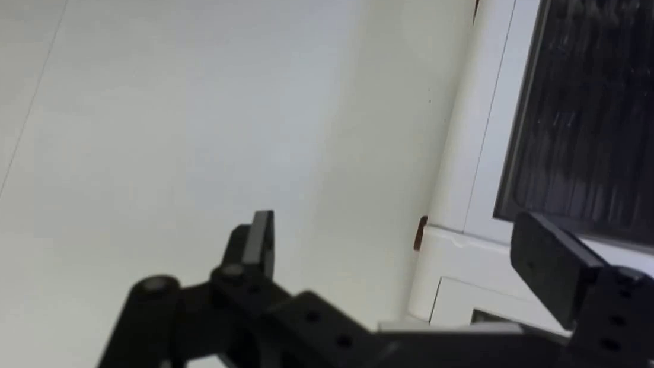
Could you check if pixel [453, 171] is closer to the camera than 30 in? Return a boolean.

true

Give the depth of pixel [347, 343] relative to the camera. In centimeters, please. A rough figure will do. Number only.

8

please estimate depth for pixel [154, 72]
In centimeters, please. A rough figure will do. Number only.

40

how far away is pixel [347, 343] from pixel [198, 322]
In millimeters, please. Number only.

43

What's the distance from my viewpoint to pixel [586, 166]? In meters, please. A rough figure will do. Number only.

0.30

